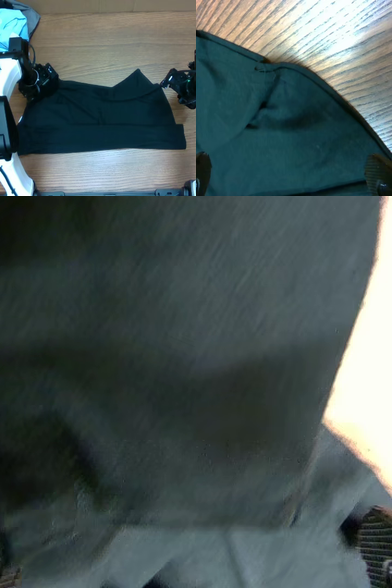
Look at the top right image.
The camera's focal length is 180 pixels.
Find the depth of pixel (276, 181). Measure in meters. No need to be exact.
About 0.24 meters from the camera.
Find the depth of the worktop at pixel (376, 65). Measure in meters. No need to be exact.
About 0.15 meters from the camera.
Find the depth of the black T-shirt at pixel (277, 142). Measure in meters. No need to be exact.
About 0.21 meters from the camera.
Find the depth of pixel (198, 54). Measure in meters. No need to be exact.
About 0.21 meters from the camera.
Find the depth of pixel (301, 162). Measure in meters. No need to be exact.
About 0.21 meters from the camera.
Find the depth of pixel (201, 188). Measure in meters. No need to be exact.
About 0.08 meters from the camera.
